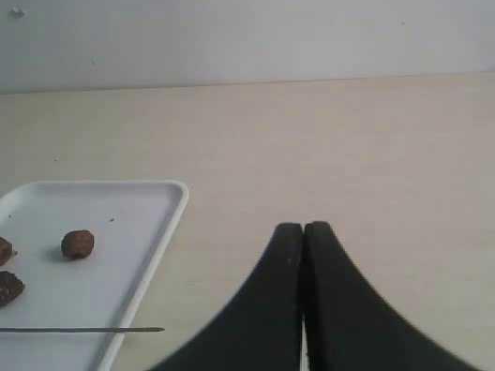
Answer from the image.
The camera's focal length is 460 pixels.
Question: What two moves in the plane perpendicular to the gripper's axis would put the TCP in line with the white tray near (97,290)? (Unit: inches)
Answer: Left by 6.2 inches / down by 6.9 inches.

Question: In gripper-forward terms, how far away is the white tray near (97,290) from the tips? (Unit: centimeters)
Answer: 19.9 centimeters.

